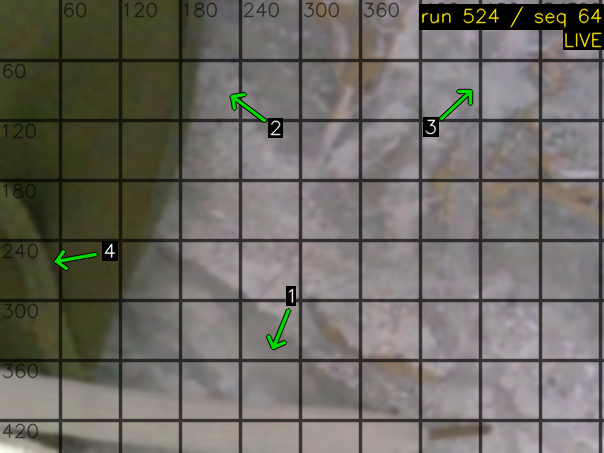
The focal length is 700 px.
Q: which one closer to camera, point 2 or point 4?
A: point 4
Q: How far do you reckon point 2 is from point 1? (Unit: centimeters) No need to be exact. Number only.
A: 7
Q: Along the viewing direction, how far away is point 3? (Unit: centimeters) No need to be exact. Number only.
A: 19
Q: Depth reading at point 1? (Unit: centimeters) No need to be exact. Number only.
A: 18
